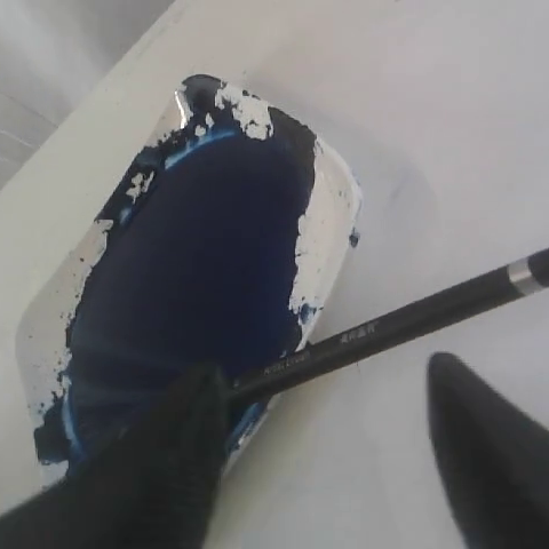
* **tool tip to the thin black-handled paintbrush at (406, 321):** 6.0 centimeters
